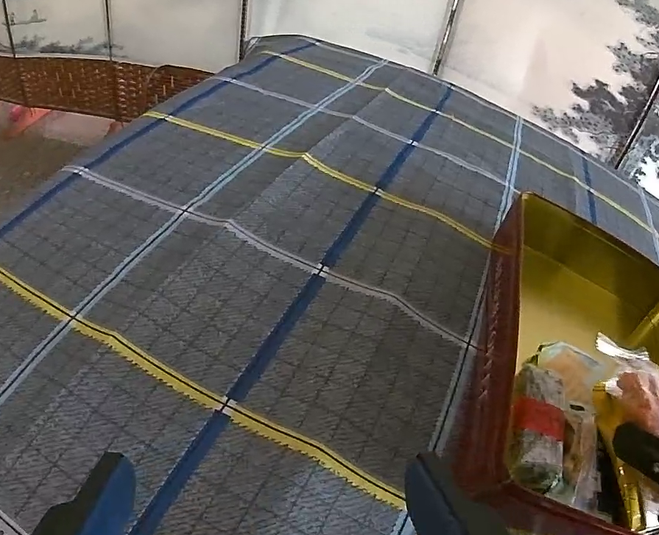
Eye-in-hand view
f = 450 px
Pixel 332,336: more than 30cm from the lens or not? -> No.
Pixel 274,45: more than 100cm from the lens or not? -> No.
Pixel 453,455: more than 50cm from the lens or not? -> No.
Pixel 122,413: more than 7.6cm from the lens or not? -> Yes.
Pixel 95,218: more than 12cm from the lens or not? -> Yes.
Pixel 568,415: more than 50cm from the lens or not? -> No.
